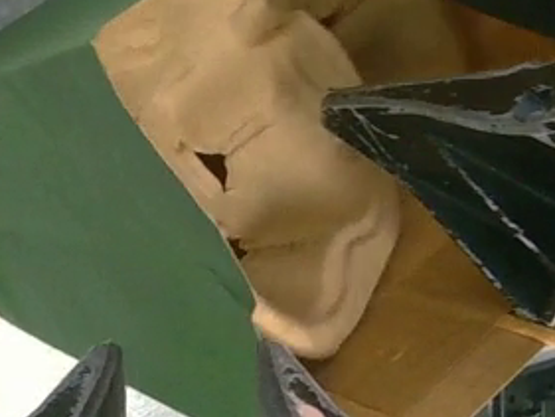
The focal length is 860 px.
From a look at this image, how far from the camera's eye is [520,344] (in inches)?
8.62

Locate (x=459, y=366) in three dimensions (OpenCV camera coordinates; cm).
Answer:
(4.6, 4.1, 22.3)

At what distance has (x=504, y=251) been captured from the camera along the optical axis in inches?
8.25

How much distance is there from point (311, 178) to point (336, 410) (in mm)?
165

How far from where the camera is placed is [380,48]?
30.6 centimetres

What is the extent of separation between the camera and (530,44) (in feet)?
0.895

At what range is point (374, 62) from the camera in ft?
1.009

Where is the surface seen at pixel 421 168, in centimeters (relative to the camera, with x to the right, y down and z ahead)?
(3.5, -1.0, 21.7)

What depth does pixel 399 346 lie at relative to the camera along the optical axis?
0.788 feet

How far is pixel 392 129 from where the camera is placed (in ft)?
0.700

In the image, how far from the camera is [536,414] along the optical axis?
2.002ft

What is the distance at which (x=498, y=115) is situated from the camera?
17.8cm

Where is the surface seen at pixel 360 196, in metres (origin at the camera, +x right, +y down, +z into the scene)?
(0.025, -0.003, 0.272)
